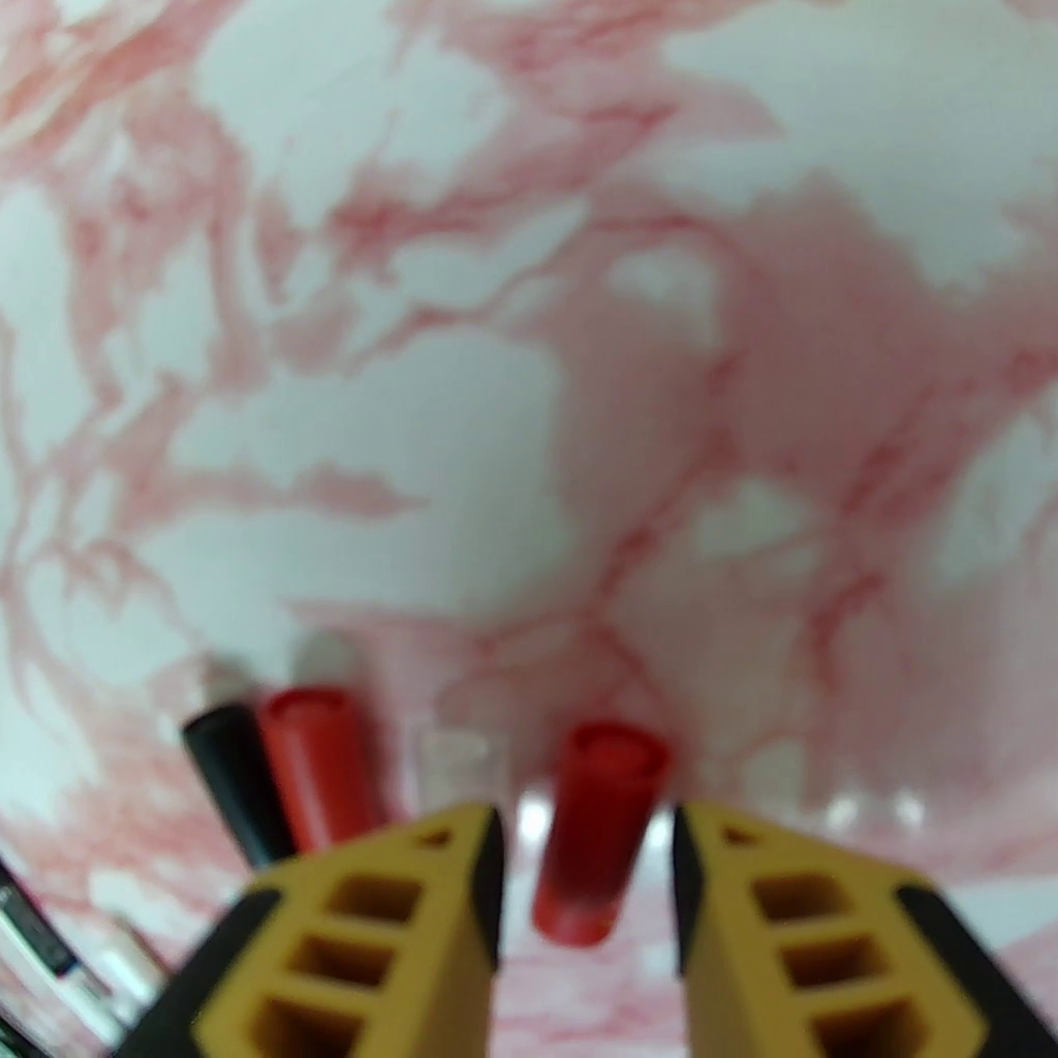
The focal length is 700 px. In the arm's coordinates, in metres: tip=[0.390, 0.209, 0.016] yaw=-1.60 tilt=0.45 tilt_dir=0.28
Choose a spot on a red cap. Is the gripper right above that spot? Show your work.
Red cap: at (613, 773)
Going straight down, the gripper lands at: (605, 838)
Error right in the picture: about 0.002 m
Error up in the picture: about 0.011 m
Picture right, in the arm's axes = (cos(yaw), sin(yaw)) = (cos(-1.60), sin(-1.60)) = (-0.029, -1.000)
Picture up, in the arm's axes = (-sin(yaw), cos(yaw)) = (1.000, -0.029)
Move = error right * picture right + error up * picture up = 0.002 * (-0.029, -1.000) + 0.011 * (1.000, -0.029) = (0.011, -0.002) m
Goal = tip + move = (0.390, 0.209) + (0.011, -0.002) = (0.401, 0.207) m
Distance to move = sqrt(0.011^2 + (-0.002)^2) = 0.011 m
Lined up (within 0.02 m)? 0.011 < 0.02, so yes
